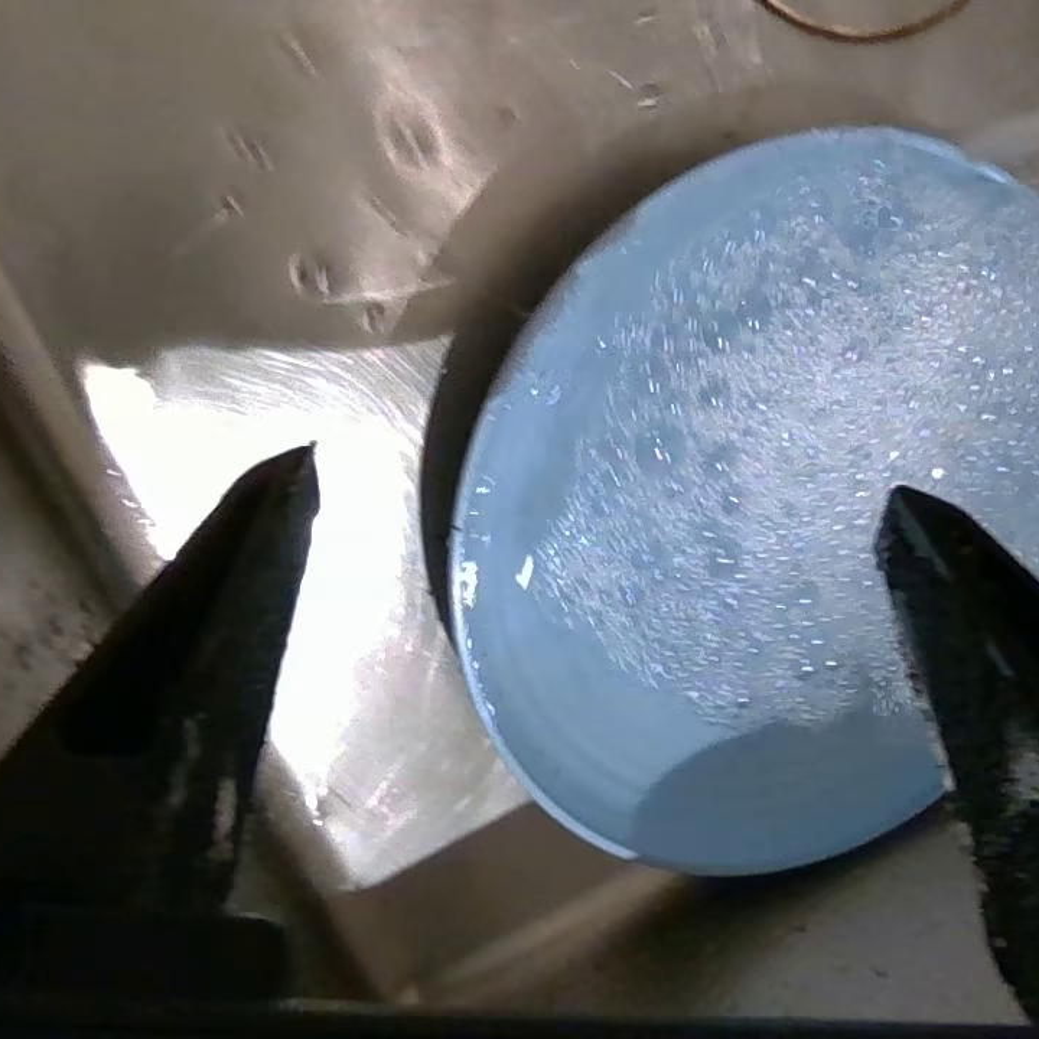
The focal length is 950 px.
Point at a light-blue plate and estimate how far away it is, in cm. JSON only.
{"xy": [785, 492], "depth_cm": 25.0}
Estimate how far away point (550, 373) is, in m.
0.221
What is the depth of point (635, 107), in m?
0.227
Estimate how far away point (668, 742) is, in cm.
26.3
